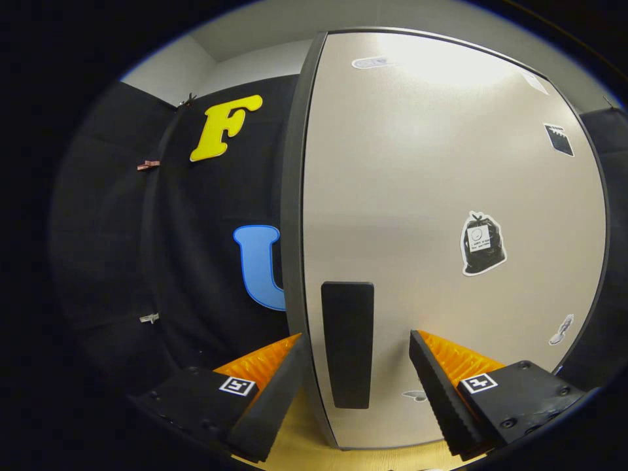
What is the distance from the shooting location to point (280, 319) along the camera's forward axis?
63.7 cm

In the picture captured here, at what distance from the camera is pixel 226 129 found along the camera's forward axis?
653 millimetres

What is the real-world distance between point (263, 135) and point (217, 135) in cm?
20.2

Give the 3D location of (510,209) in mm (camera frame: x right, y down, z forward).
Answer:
(155, -27, 117)

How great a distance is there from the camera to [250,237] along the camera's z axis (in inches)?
25.32

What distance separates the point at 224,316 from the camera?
26.02 inches

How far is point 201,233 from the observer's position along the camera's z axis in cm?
67.0

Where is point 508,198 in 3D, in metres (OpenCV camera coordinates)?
(0.153, -0.038, 0.117)

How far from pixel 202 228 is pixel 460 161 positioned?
737 mm

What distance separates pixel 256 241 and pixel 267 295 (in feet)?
0.62

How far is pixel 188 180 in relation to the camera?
2.222 feet

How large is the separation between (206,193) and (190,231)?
15.7 centimetres

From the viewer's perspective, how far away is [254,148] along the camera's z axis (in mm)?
639

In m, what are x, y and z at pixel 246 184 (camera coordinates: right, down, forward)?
(-0.219, -0.182, 0.646)

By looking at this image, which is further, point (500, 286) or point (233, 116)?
point (233, 116)

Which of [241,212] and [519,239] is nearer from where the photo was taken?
[519,239]

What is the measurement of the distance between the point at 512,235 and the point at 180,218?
0.86m

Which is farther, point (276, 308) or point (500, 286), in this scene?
point (276, 308)

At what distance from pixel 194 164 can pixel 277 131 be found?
1.118 ft

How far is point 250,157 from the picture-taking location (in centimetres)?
64.2

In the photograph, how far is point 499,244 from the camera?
0.12 meters
